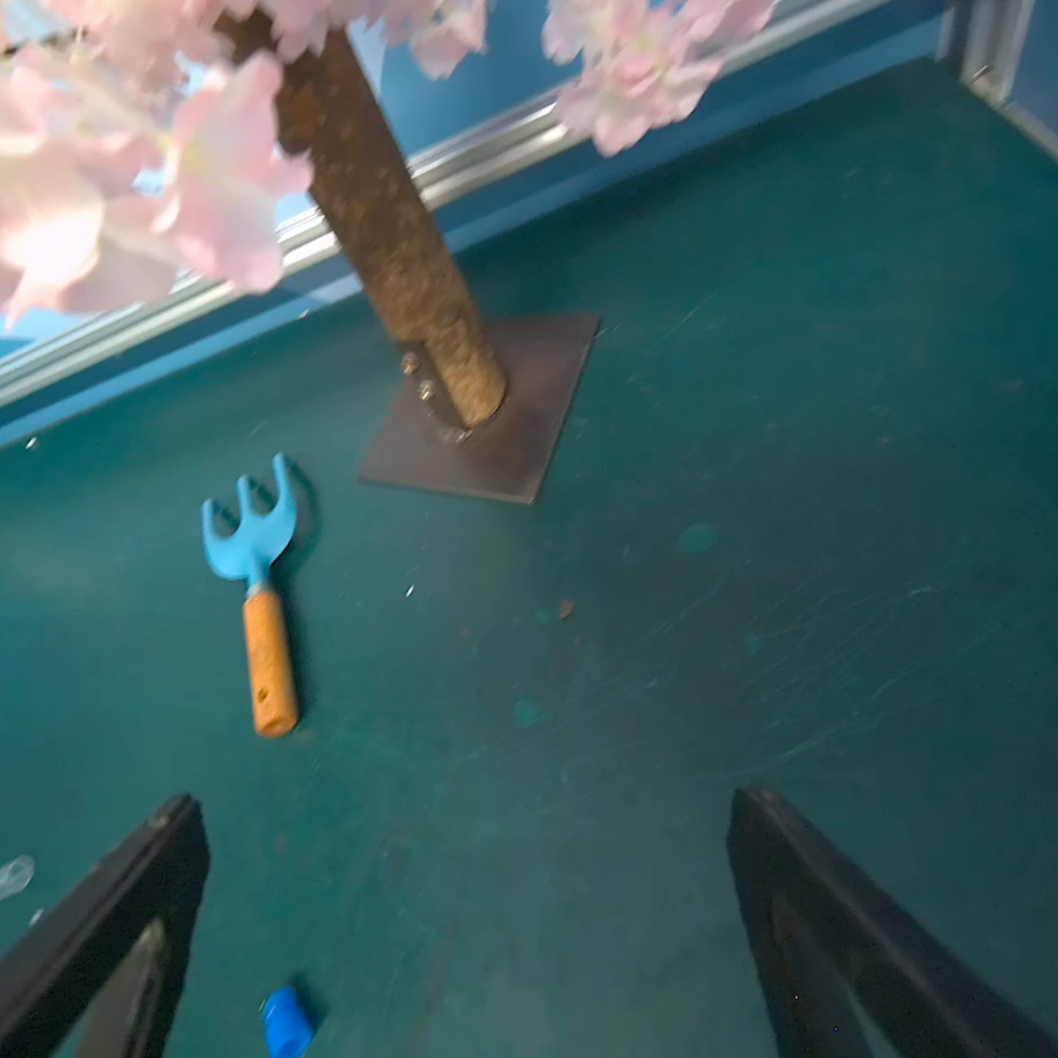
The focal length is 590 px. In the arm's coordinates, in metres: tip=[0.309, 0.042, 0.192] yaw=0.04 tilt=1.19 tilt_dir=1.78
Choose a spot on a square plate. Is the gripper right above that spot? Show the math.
Square plate: at (519, 438)
Where the gripper would land: (643, 941)
Offset right in the picture ≈ -0.028 m
Offset up in the picture ≈ 0.247 m
Picture right, in the arm's axes = (cos(yaw), sin(yaw)) = (cos(0.04), sin(0.04)) = (0.999, 0.040)
Picture up, in the arm's axes = (-sin(yaw), cos(yaw)) = (-0.040, 0.999)
Move = offset right × picture right + offset up × picture up = -0.028 × (0.999, 0.040) + 0.247 × (-0.040, 0.999) = (-0.038, 0.246) m
Target = tip + move = (0.309, 0.042) + (-0.038, 0.246) = (0.271, 0.288) m
Length of the move = √((-0.038)² + 0.246²) = 0.249 m
Lined up (within 0.02 m)? 0.249 ≥ 0.02, so no
